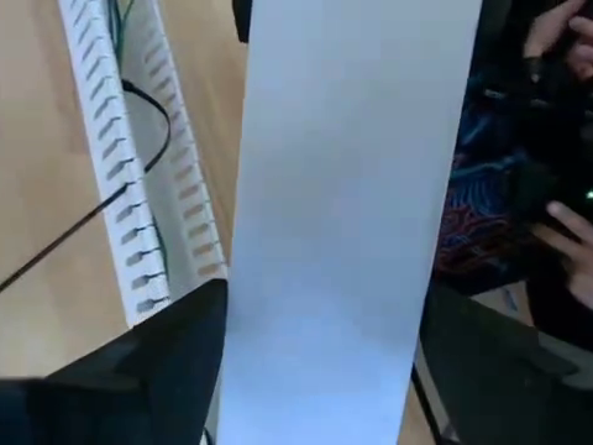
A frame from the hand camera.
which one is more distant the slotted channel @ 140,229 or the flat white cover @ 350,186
The slotted channel.
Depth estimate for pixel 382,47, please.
8.9 centimetres.
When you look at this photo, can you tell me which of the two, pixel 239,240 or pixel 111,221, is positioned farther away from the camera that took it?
Pixel 111,221.
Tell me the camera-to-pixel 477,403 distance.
7.8 centimetres.
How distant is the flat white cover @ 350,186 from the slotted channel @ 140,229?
16.9 centimetres.
